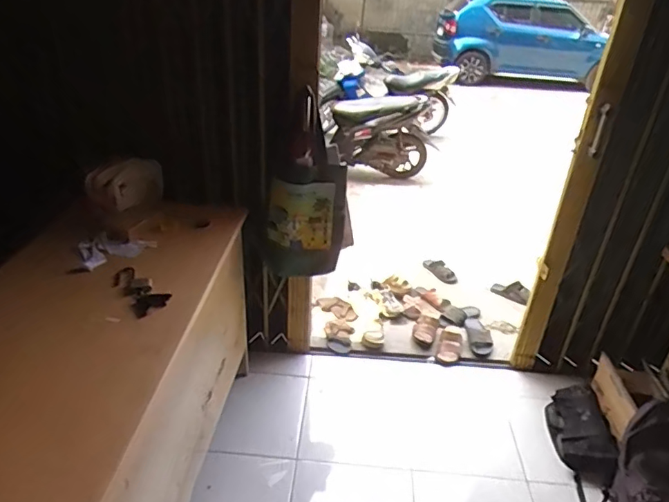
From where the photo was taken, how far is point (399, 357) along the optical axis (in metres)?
2.213

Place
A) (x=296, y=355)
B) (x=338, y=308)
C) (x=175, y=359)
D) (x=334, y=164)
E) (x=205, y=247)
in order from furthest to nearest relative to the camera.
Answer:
(x=338, y=308)
(x=296, y=355)
(x=334, y=164)
(x=205, y=247)
(x=175, y=359)

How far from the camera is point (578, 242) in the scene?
1.845m

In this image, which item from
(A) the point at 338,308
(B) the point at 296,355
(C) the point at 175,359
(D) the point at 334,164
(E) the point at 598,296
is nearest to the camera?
(C) the point at 175,359

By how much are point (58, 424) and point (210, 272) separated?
0.506 meters

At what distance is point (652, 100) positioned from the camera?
5.071 feet

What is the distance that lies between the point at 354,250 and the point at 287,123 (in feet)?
3.609

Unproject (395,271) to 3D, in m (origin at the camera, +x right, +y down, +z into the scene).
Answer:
(0.330, 0.110, 2.700)

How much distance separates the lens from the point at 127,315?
118.6cm

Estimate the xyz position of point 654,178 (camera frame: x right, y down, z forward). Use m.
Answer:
(1.074, -0.245, 1.682)

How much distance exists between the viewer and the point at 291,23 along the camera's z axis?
146.3 cm

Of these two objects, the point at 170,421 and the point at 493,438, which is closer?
the point at 170,421

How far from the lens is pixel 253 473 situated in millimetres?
1640

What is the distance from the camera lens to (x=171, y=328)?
3.866ft

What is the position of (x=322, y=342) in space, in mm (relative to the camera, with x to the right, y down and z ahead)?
(-55, 416, 2272)

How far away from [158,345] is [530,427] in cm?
144.1

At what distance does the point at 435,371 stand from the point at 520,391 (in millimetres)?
353

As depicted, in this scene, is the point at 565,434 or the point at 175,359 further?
the point at 565,434

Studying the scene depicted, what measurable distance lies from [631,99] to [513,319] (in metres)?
1.276

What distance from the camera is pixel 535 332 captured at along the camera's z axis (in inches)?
80.58

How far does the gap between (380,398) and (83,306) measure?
1422 mm

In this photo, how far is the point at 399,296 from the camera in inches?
101.15

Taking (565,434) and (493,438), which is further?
(493,438)
